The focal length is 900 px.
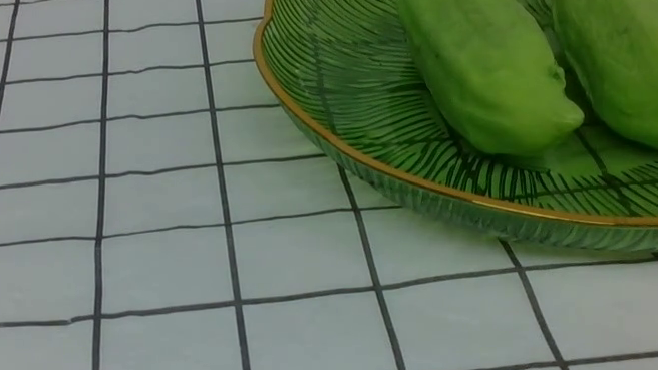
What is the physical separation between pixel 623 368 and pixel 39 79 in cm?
26.9

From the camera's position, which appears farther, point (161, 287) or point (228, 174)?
point (228, 174)

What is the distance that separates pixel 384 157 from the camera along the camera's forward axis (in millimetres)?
362

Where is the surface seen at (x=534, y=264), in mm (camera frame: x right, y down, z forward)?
(70, 28, 322)

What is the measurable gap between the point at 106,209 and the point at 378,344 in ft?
0.387

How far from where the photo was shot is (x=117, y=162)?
1.178 ft

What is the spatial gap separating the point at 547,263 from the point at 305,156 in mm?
102

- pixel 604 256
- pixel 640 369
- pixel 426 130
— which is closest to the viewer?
pixel 640 369

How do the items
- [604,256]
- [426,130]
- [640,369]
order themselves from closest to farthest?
[640,369]
[604,256]
[426,130]

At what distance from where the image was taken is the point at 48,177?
1.151ft

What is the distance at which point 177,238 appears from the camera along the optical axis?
326 millimetres

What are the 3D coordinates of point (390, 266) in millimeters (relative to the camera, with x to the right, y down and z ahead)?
(21, 28, 319)

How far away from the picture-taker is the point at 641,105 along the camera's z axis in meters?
0.345

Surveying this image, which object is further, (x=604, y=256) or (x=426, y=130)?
(x=426, y=130)

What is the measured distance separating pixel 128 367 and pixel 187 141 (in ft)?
0.391

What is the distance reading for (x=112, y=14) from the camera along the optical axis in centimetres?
44.9

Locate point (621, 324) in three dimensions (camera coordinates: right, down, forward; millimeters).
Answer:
(94, 45, 303)

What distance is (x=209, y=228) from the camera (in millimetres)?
332

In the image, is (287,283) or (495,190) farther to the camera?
(495,190)

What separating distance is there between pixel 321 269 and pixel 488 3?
0.127 meters

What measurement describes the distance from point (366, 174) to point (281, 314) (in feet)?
0.186

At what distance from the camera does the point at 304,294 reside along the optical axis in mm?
307

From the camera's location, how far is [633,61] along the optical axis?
13.65 inches
